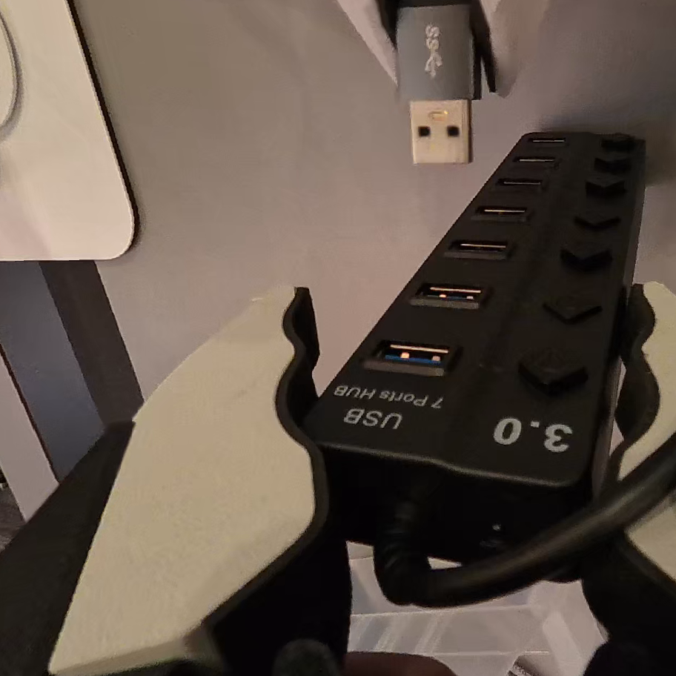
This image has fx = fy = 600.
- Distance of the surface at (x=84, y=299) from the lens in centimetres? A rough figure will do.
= 40
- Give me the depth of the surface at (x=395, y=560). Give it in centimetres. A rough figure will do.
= 8
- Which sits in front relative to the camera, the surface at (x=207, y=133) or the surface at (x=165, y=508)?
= surface at (x=165, y=508)
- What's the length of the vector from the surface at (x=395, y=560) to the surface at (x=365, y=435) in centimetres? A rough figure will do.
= 2
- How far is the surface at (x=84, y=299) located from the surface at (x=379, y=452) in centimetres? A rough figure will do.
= 35
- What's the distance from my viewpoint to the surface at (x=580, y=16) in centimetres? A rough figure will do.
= 19
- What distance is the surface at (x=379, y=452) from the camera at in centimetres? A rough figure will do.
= 9
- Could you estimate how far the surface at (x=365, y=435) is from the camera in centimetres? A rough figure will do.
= 9
